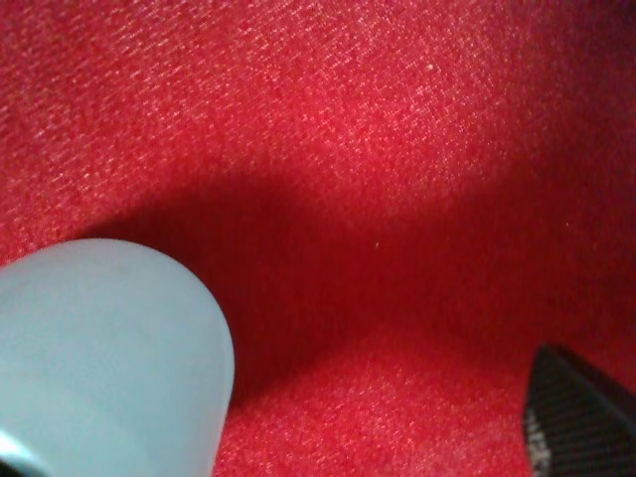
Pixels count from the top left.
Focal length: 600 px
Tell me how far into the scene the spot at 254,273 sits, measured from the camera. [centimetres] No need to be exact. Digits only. 18
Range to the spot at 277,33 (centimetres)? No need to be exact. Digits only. 16
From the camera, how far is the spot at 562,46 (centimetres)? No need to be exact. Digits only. 16
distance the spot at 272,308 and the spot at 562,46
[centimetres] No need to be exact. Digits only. 11
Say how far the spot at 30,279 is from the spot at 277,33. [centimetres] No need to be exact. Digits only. 9
